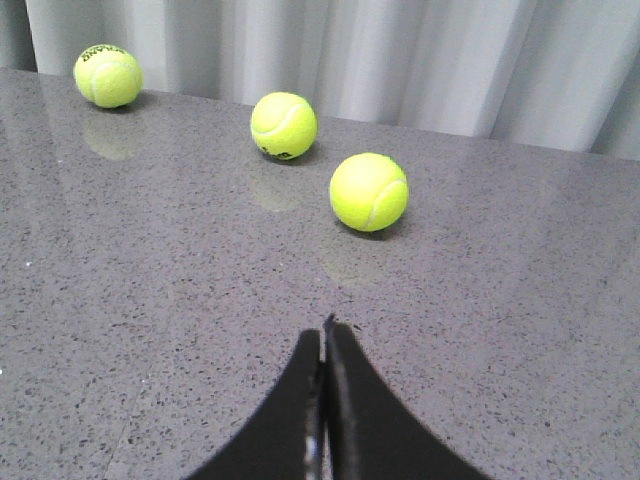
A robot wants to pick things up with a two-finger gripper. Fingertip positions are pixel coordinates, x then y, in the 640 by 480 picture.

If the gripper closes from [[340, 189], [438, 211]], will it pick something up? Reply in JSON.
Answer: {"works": false, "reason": "finger_hits_object"}

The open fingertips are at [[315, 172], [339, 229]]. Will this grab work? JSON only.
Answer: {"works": false, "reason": "slips"}

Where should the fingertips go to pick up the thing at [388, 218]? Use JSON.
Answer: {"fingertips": [[318, 196], [420, 201]]}

